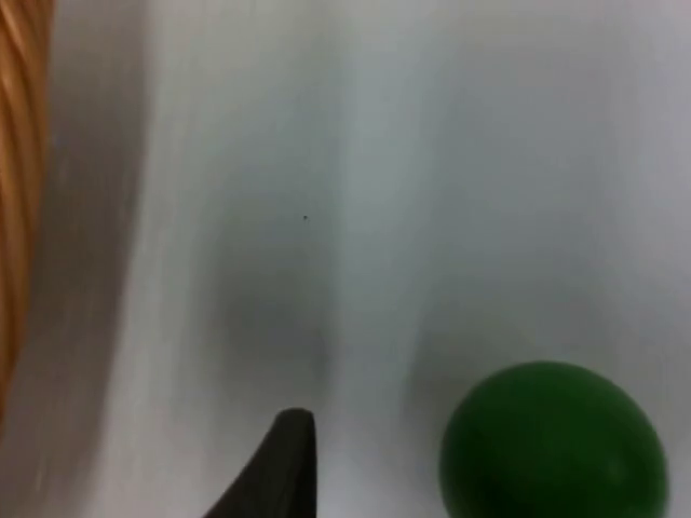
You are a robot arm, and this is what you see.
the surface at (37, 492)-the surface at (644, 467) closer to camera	surface at (644, 467)
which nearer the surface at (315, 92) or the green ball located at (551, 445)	green ball located at (551, 445)
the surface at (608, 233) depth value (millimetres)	160
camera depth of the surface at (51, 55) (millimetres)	161
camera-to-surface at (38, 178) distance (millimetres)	108
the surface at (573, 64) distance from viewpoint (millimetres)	163
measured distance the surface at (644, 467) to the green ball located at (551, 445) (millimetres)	17
